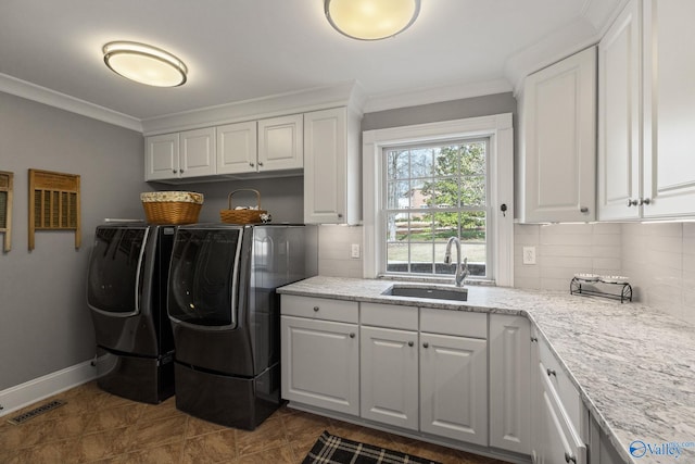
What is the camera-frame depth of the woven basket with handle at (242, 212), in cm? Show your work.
Opposite edges: (219, 212), (267, 212)
True size across the view ≈ 38.3 cm
Size in the image = 267 − 219 = 48 px
Focal length ≈ 310 px
Depth = focal length × true size ÷ size in the image = 310 × 38.3 ÷ 48 = 247.4 cm
